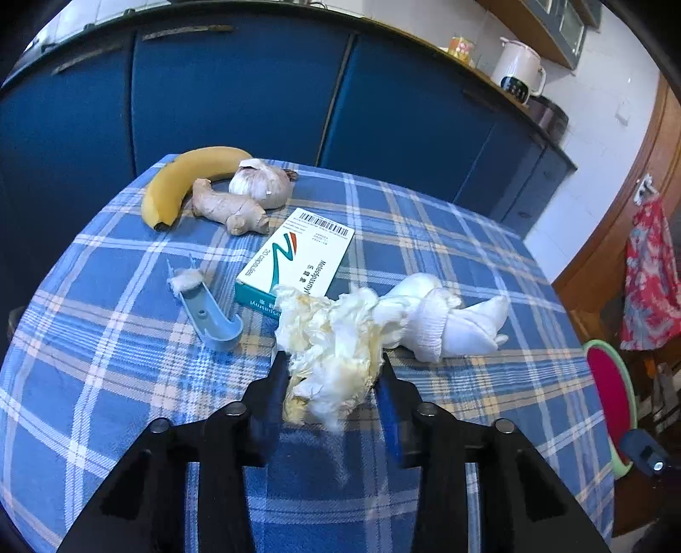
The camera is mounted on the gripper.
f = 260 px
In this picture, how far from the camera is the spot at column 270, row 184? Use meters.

Along the camera's viewing axis, the spot at column 270, row 184 is 0.199 m out.

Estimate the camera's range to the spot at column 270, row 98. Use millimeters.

The z-distance from the camera to the spot at column 270, row 98 is 363 mm.

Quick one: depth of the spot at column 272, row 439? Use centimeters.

The spot at column 272, row 439 sits 7.1 cm from the camera.

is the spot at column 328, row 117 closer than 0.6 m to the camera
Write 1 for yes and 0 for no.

1

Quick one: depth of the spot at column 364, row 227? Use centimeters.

The spot at column 364, row 227 is at a depth of 23.4 cm.

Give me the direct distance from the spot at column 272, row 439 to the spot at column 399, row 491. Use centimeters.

Going straight from the spot at column 272, row 439 to the spot at column 399, row 491 covers 7.9 cm.

